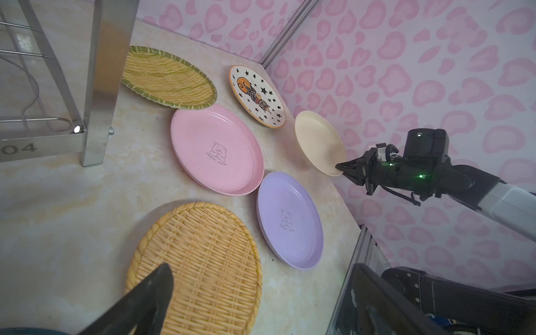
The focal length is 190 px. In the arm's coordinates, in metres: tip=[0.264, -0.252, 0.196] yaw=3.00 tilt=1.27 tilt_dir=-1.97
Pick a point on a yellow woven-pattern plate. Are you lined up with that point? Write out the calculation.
Yellow woven-pattern plate: at (200, 239)
Going straight down, the gripper lands at: (151, 308)
Offset right in the picture: about 0.034 m
Offset up in the picture: about 0.076 m
Picture right, in the arm's axes = (cos(yaw), sin(yaw)) = (cos(3.00), sin(3.00)) = (-0.990, 0.141)
Picture up, in the arm's axes = (-sin(yaw), cos(yaw)) = (-0.141, -0.990)
Move = offset right * picture right + offset up * picture up = 0.034 * (-0.990, 0.141) + 0.076 * (-0.141, -0.990) = (-0.044, -0.070) m
New position = tip + move = (0.264, -0.252) + (-0.044, -0.070) = (0.220, -0.322) m
Length of the move = sqrt((-0.044)^2 + (-0.070)^2) = 0.083 m
Lined up (within 0.02 m)? 0.083 >= 0.02, so no
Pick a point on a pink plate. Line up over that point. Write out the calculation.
Pink plate: at (216, 148)
Going straight down, the gripper lands at: (151, 308)
Offset right in the picture: about 0.032 m
Offset up in the picture: about 0.250 m
Picture right, in the arm's axes = (cos(yaw), sin(yaw)) = (cos(3.00), sin(3.00)) = (-0.990, 0.141)
Picture up, in the arm's axes = (-sin(yaw), cos(yaw)) = (-0.141, -0.990)
Move = offset right * picture right + offset up * picture up = 0.032 * (-0.990, 0.141) + 0.250 * (-0.141, -0.990) = (-0.067, -0.243) m
New position = tip + move = (0.264, -0.252) + (-0.067, -0.243) = (0.197, -0.495) m
Length of the move = sqrt((-0.067)^2 + (-0.243)^2) = 0.252 m
Lined up already (within 0.02 m)? 0.252 >= 0.02, so no
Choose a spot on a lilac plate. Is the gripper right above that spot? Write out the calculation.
Lilac plate: at (289, 220)
Going straight down, the gripper lands at: (151, 308)
Offset right in the picture: about 0.236 m
Offset up in the picture: about 0.168 m
Picture right, in the arm's axes = (cos(yaw), sin(yaw)) = (cos(3.00), sin(3.00)) = (-0.990, 0.141)
Picture up, in the arm's axes = (-sin(yaw), cos(yaw)) = (-0.141, -0.990)
Move = offset right * picture right + offset up * picture up = 0.236 * (-0.990, 0.141) + 0.168 * (-0.141, -0.990) = (-0.257, -0.133) m
New position = tip + move = (0.264, -0.252) + (-0.257, -0.133) = (0.007, -0.385) m
Length of the move = sqrt((-0.257)^2 + (-0.133)^2) = 0.289 m
Lined up (within 0.02 m)? 0.289 >= 0.02, so no
